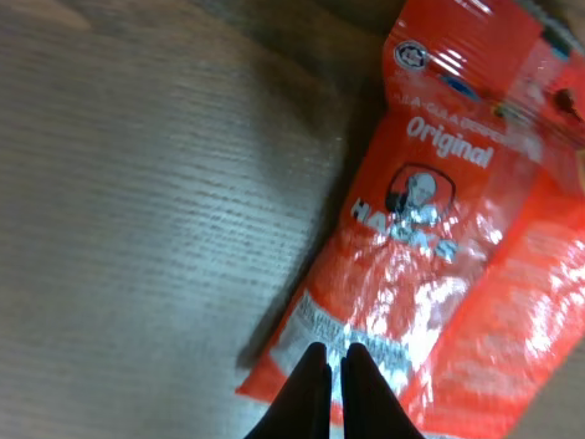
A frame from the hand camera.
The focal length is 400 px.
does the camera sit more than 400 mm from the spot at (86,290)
No
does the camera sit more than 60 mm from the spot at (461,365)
Yes
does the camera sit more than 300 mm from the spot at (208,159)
No
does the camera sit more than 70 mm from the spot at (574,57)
Yes
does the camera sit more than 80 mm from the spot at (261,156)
Yes
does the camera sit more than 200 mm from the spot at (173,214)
No
